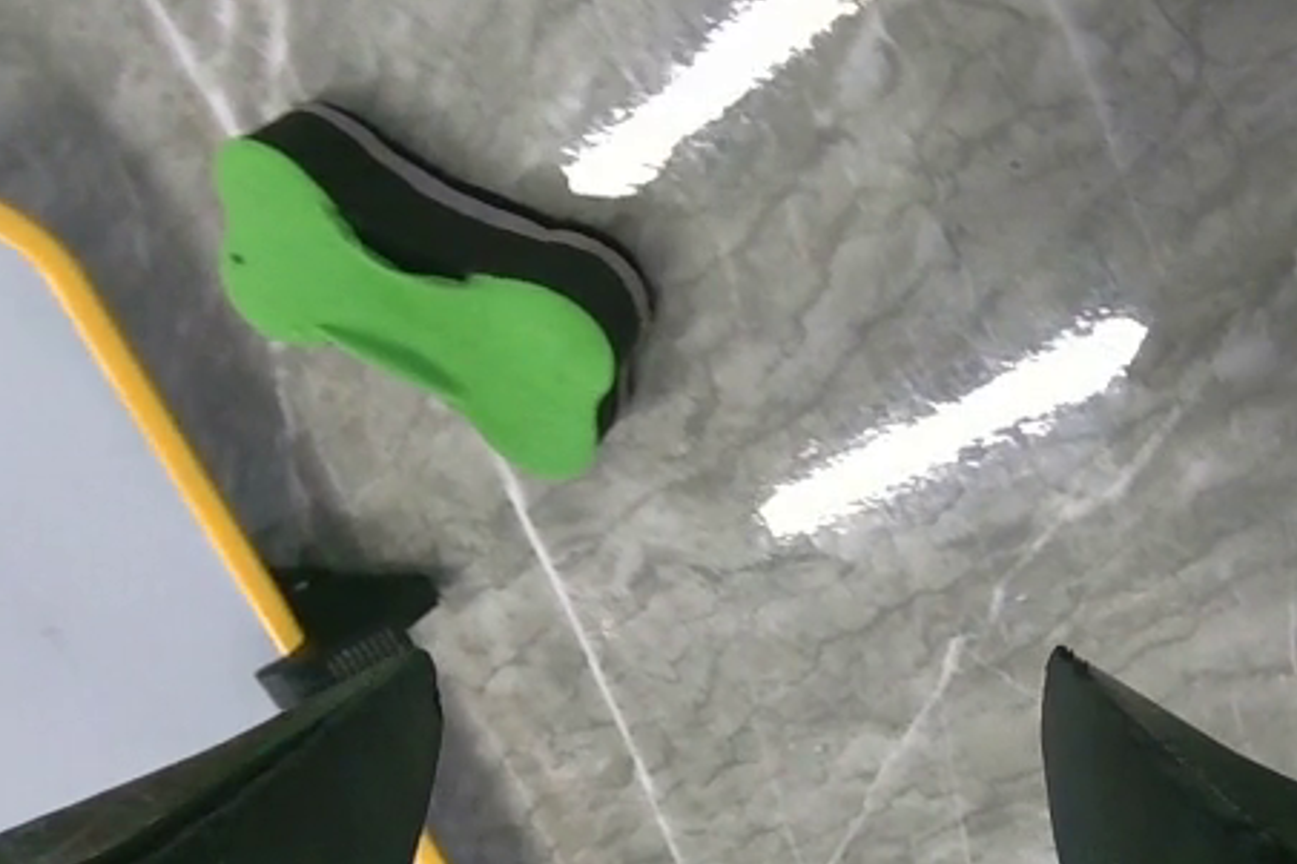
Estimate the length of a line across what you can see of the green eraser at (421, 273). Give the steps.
True size ≈ 3.3 cm
Edge pixels: (378, 362), (466, 185)
Size in the image = √((466 − 378)² + (362 − 185)²) = 198 px
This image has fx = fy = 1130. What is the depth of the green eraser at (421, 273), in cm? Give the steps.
Depth = focal length × true size ÷ size in the image = 1130 × 3.3 ÷ 198 = 18.8 cm
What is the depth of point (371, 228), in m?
0.175
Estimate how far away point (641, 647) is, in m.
0.238
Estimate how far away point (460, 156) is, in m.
0.185
